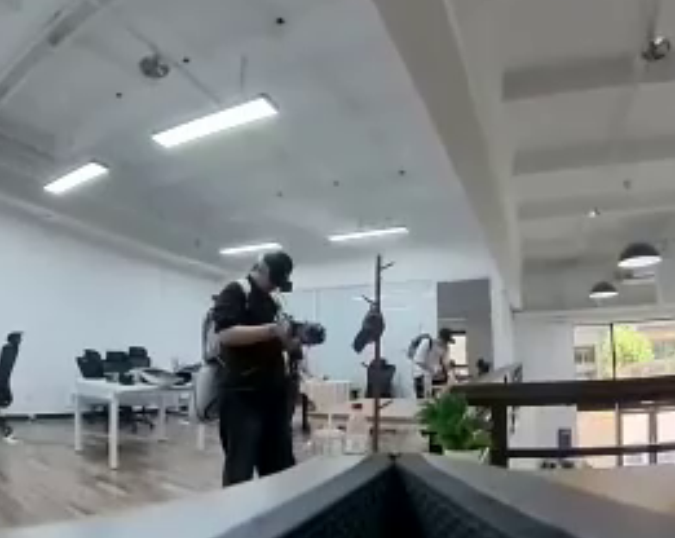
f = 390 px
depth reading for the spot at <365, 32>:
2.91 m.
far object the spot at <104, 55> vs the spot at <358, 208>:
The spot at <358, 208>.
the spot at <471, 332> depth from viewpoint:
5.41 m.
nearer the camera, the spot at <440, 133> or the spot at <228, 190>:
The spot at <440, 133>.
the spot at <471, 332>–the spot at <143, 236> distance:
5.36 m.
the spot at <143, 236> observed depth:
6.17 m.
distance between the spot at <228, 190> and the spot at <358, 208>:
2.07 m.
